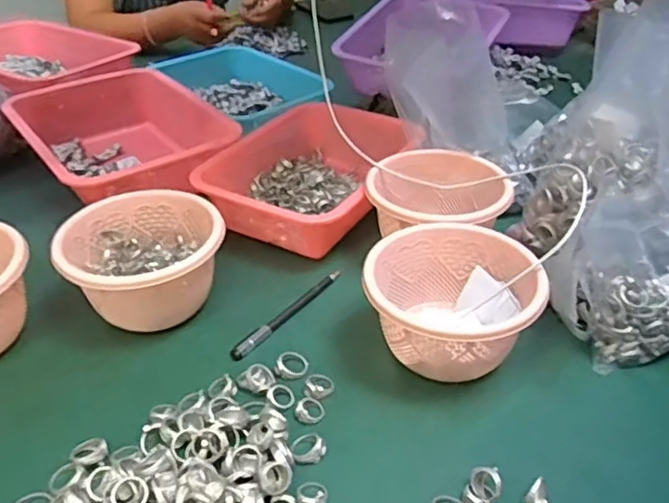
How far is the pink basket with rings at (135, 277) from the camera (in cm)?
57.0
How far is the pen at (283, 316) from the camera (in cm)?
58.1
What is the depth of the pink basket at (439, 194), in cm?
63.8
